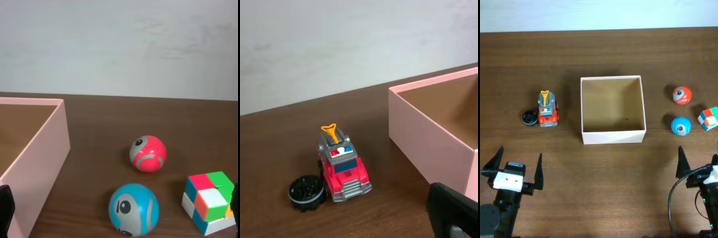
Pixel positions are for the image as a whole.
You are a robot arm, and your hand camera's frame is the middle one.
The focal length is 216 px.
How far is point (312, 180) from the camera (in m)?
0.318
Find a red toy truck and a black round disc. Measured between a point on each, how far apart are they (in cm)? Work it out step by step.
Red toy truck: pixel (339, 168), depth ~ 28.5 cm
Black round disc: pixel (307, 191), depth ~ 30.3 cm
Difference across the image ~ 5.9 cm
Depth difference = 30.3 - 28.5 = 1.8 cm
Total distance = sqrt(difference across the image**2 + depth difference**2) = sqrt(5.9**2 + 1.8**2) = 6.2 cm
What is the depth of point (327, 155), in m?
0.290
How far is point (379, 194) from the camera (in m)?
0.304
